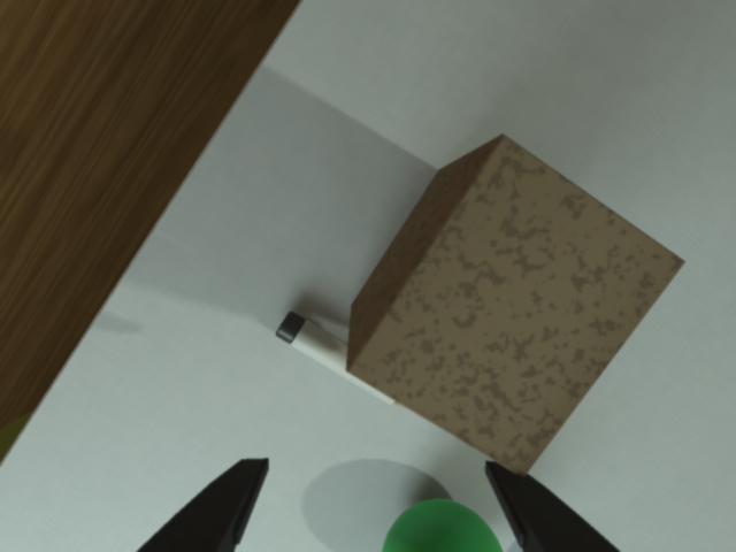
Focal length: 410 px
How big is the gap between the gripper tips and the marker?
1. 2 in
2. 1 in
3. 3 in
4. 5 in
3
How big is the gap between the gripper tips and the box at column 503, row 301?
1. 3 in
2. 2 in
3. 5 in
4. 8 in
1
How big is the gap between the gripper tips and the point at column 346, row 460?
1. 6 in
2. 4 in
2
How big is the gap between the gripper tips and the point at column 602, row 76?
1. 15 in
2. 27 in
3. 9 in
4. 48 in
3
